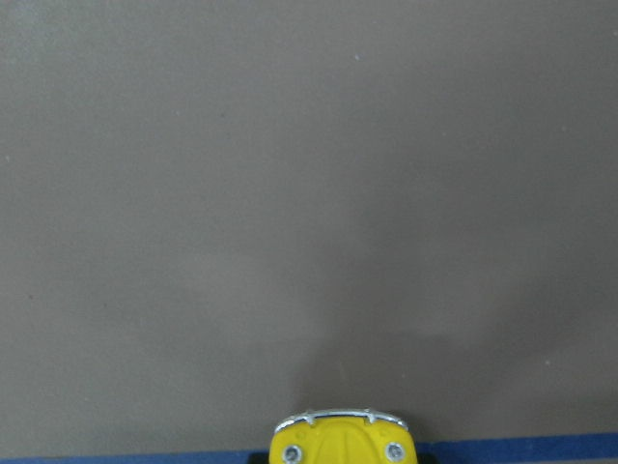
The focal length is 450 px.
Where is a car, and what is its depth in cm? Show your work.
Pixel: (329, 435)
Edges: (273, 436), (410, 436)
Size in pixels = 410 − 273 = 137 px
Real size ≈ 4.3 cm
Distance = focal length × real size / size in pixels = 450 × 4.3 / 137 = 14.1 cm
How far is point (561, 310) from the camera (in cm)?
16.4
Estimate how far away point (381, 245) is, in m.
0.163
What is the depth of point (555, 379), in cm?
16.6
